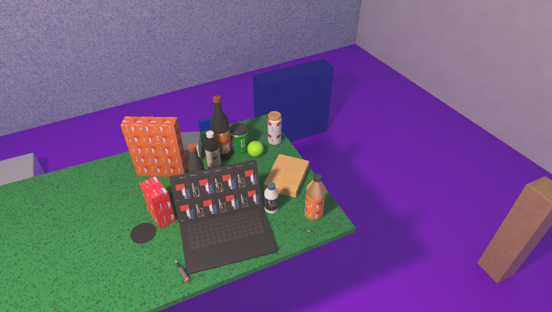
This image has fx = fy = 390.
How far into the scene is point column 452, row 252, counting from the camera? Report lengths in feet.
8.0 feet
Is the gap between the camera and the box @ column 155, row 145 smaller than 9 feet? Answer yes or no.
Yes
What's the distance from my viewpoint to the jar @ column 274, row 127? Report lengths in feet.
5.6 feet
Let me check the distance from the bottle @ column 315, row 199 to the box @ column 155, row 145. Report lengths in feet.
2.1 feet
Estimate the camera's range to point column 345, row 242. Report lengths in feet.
8.1 feet
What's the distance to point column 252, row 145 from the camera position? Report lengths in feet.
5.5 feet
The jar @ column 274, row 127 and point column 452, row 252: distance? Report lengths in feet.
5.0 feet
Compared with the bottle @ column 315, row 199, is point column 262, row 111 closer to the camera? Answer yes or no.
No
